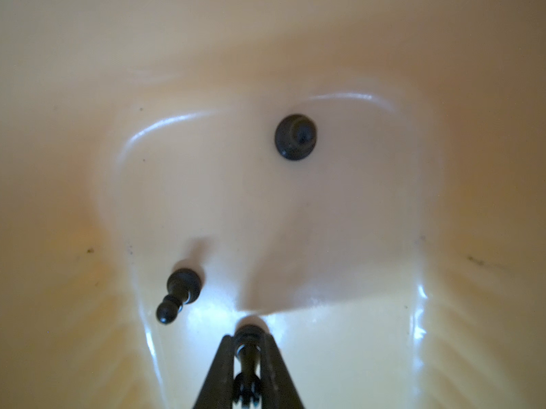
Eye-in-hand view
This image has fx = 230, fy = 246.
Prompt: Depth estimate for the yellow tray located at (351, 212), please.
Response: Looking through the camera, the yellow tray located at (351, 212) is about 9.9 centimetres away.

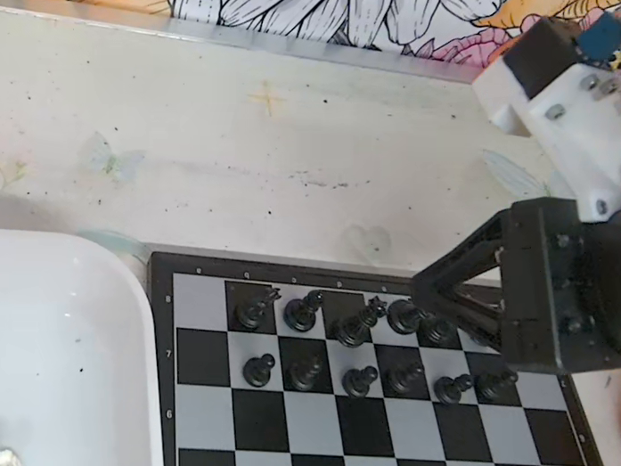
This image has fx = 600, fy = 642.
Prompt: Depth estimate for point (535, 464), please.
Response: Looking through the camera, point (535, 464) is about 41.2 centimetres away.

